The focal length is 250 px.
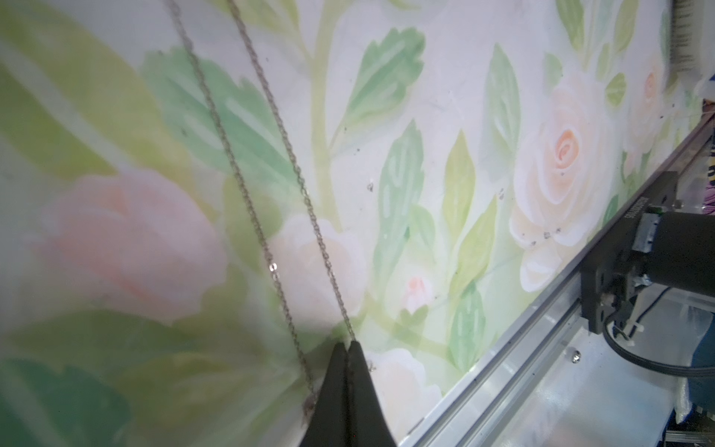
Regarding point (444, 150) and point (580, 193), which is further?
point (580, 193)

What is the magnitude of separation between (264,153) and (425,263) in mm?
80

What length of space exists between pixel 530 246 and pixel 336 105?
14.8 centimetres

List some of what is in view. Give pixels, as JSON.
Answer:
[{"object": "thin silver necklace", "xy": [327, 267]}]

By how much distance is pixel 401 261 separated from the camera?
10.7cm

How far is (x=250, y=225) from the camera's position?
76mm

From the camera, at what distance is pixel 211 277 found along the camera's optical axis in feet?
0.238

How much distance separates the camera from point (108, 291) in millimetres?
62

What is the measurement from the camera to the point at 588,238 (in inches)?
7.79

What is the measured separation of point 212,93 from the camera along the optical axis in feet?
0.220

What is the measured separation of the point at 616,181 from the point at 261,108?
0.286 metres

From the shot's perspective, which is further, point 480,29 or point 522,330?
point 522,330

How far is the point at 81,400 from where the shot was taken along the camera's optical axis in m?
0.062

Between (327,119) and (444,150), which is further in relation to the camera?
(444,150)

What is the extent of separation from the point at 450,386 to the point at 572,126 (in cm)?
17.0

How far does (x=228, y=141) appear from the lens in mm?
70

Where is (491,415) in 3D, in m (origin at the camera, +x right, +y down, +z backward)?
(0.092, 0.121, -0.162)

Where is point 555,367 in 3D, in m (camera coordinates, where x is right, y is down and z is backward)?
(0.162, 0.112, -0.197)
